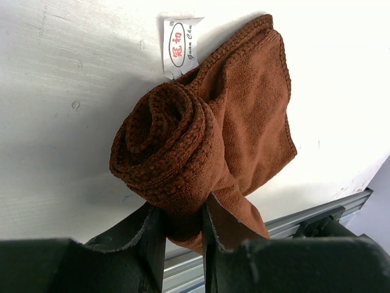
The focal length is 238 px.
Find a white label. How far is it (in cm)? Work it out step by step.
Pixel: (182, 46)
Edge pixels: (181, 75), (183, 19)
Apparent size = √((183 − 181)² + (75 − 19)²) = 56 px
Actual size ≈ 3.1 cm
Distance from the camera = focal length × actual size / apparent size = 238 × 3.1 / 56 = 13.2 cm
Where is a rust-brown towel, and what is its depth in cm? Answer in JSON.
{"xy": [244, 104], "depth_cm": 17.0}
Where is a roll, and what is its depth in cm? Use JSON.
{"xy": [161, 142], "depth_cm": 11.0}
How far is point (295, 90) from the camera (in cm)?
22.4
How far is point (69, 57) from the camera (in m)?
0.11
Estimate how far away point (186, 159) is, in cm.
10.3
